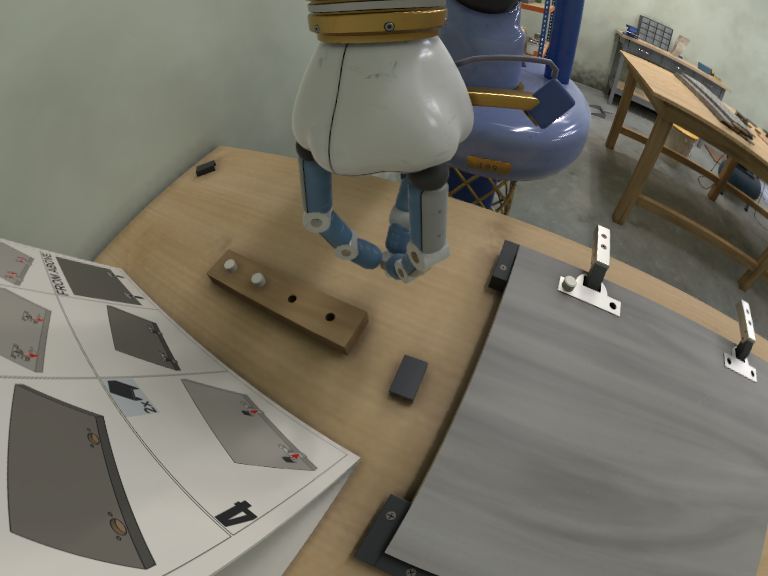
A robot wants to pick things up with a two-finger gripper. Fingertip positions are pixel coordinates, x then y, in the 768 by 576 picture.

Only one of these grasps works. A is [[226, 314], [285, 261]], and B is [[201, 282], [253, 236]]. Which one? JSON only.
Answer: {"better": "A", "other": "slips"}

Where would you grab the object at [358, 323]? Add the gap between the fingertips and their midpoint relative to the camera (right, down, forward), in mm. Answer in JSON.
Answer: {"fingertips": [[260, 321], [296, 275]], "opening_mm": 63, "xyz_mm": [-107, 10, 322]}

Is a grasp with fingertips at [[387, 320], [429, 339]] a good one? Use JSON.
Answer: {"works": false, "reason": "misses"}

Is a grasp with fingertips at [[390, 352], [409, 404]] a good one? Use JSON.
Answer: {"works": false, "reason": "slips"}

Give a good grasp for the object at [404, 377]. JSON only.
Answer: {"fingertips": [[384, 371], [432, 389]]}

